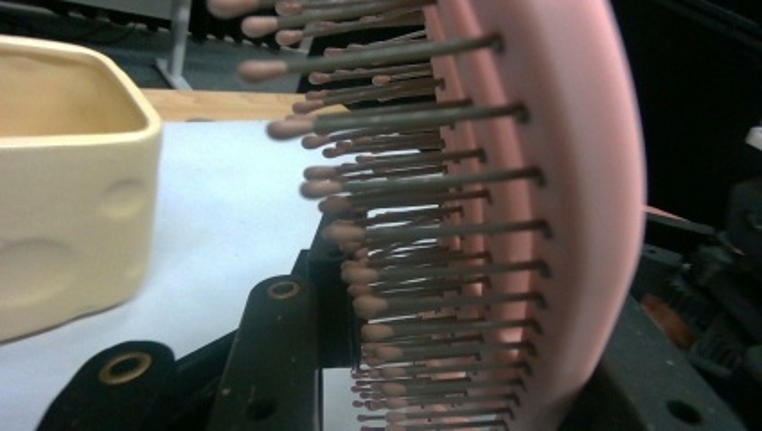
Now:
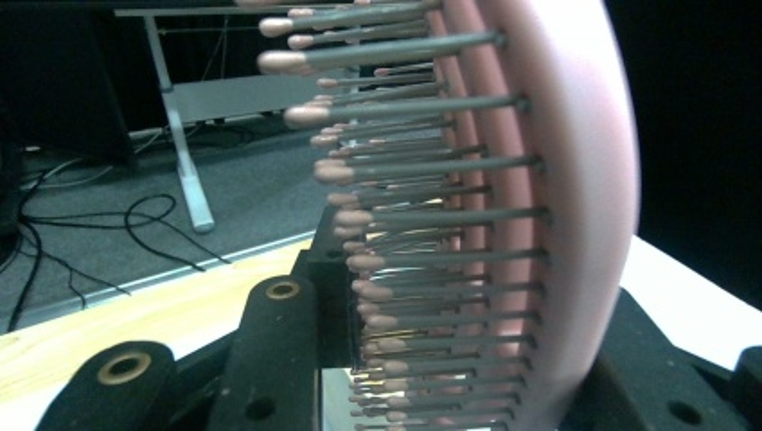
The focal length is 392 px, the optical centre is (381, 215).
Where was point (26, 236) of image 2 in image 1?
out of view
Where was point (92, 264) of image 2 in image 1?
out of view
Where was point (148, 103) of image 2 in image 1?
out of view
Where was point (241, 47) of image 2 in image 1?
out of view
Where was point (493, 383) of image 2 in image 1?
moved
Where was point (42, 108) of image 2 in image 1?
out of view
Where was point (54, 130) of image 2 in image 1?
out of view
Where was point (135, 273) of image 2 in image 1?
out of view
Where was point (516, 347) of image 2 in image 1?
moved
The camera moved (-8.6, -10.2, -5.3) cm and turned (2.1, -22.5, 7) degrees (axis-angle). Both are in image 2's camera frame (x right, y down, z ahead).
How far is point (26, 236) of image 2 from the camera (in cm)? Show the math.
In image 1: out of view, so can't triangulate
Estimated depth ≈ 128.3 cm
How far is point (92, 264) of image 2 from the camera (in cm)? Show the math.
In image 1: out of view, so can't triangulate
Estimated depth ≈ 121.1 cm
